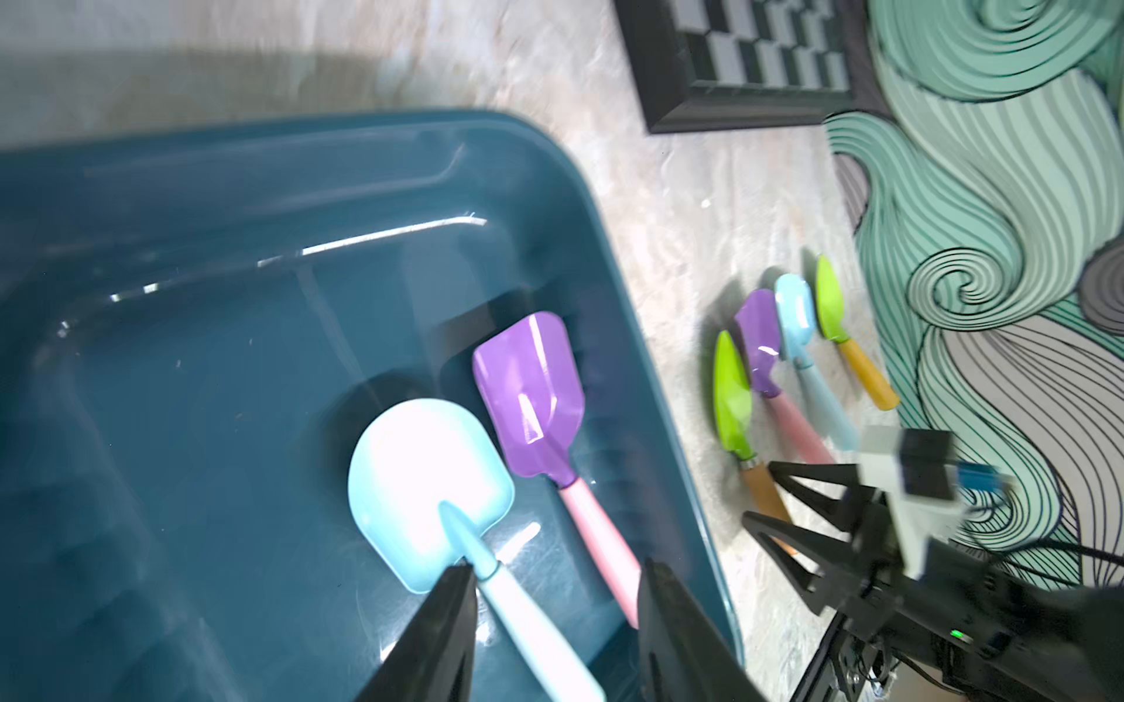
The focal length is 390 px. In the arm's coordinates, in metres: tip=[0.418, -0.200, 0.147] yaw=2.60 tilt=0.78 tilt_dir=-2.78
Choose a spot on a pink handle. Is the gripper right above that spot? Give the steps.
Pink handle: pixel (614, 559)
Spot straight below the gripper: (431, 488)
Offset right in the image ≈ 0.116 m
Offset up in the image ≈ -0.053 m
Image right, in the arm's axes = (cos(yaw), sin(yaw)) = (cos(2.60), sin(2.60)) = (-0.857, 0.516)
Image up, in the arm's axes = (-sin(yaw), cos(yaw)) = (-0.516, -0.857)
Move = offset right × image right + offset up × image up = 0.116 × (-0.857, 0.516) + (-0.053) × (-0.516, -0.857) = (-0.072, 0.105) m
Goal = tip + move = (0.418, -0.200) + (-0.072, 0.105) = (0.346, -0.095) m
Distance to move = √((-0.072)² + 0.105²) = 0.127 m
Lined up (within 0.02 m)? 0.127 ≥ 0.02, so no
